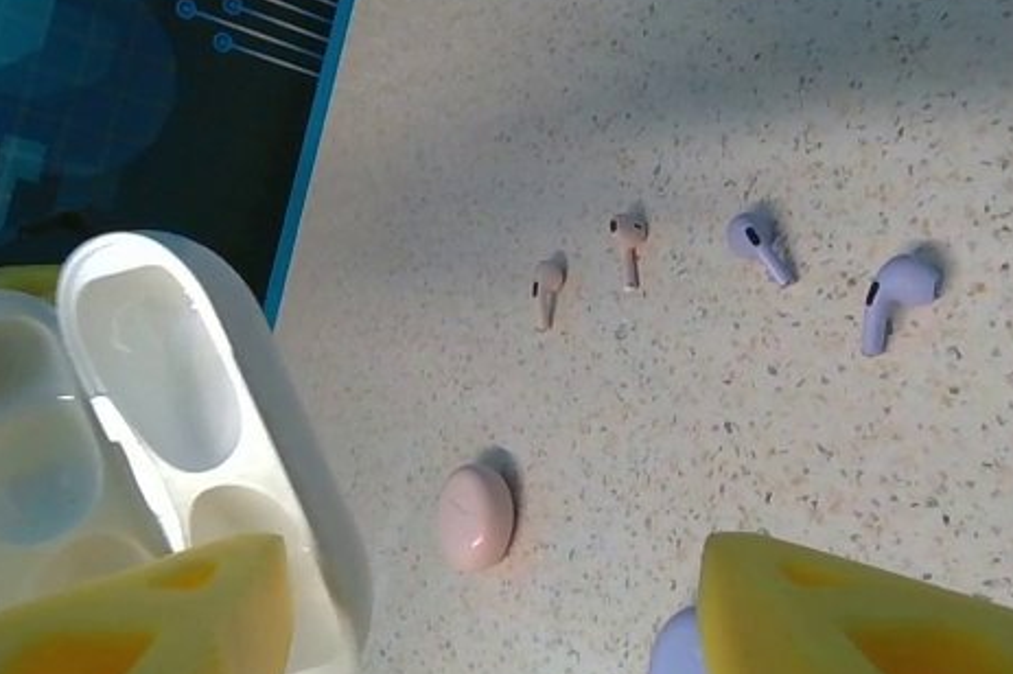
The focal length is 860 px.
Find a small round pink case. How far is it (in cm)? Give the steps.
Location: (478, 515)
Edge pixels: (478, 462), (478, 570)
Apparent span = 570 - 462 = 108 px
Real span ≈ 4.8 cm
Distance = focal length · real span / apparent span = 860 · 4.8 / 108 = 38.2 cm
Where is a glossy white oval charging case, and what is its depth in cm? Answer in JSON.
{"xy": [103, 434], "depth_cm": 11.1}
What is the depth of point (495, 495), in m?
0.393
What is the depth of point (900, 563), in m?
0.240
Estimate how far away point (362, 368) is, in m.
0.578
